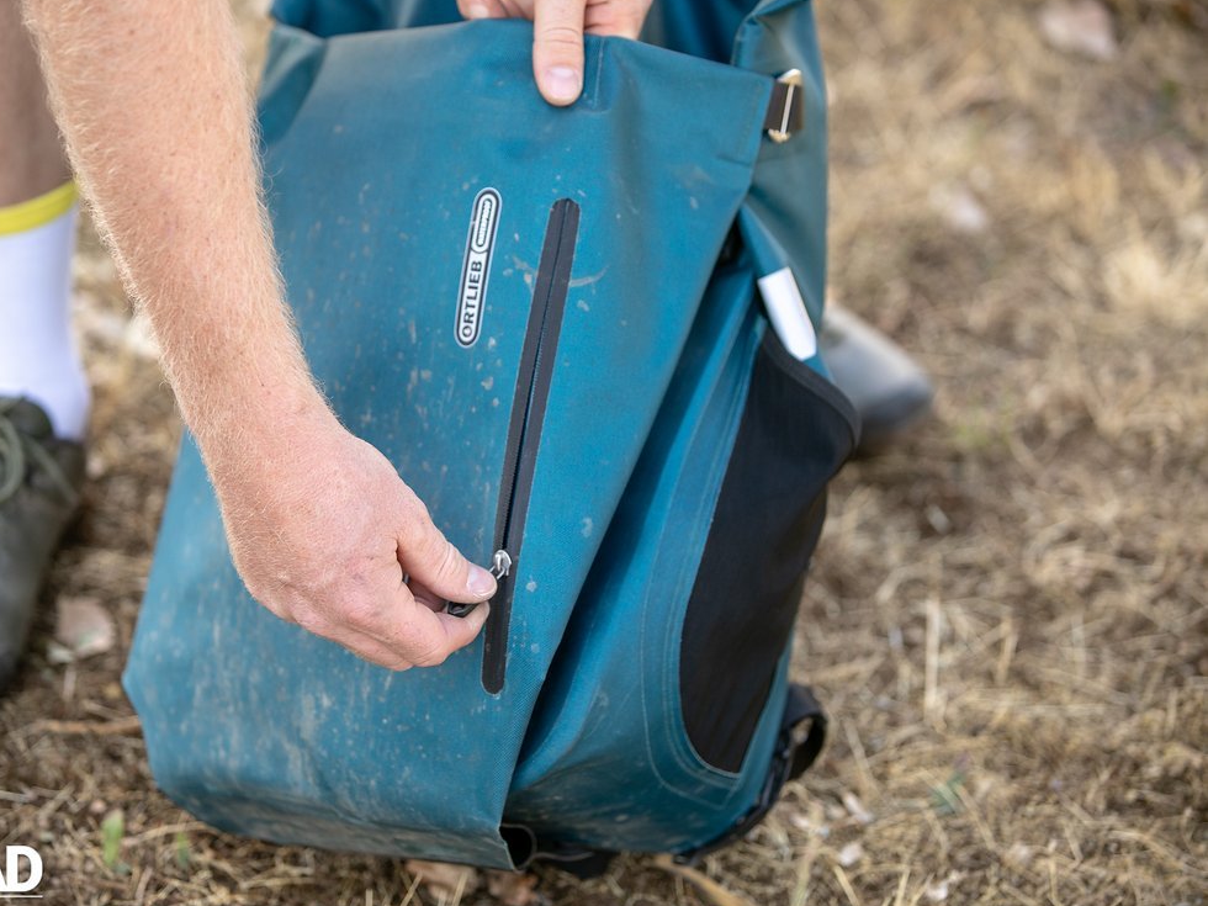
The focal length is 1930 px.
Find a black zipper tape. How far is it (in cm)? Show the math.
Pixel: (528, 423)
Edges: (491, 693), (562, 200)
Size in the image = √((562 − 491)² + (693 − 200)²) = 498 px
True size ≈ 22.7 cm
Depth = focal length × true size ÷ size in the image = 1930 × 22.7 ÷ 498 = 88.0 cm
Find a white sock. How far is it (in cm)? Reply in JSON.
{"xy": [11, 303], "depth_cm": 109.6}
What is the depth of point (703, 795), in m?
0.925
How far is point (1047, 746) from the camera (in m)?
1.070
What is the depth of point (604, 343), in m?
0.882
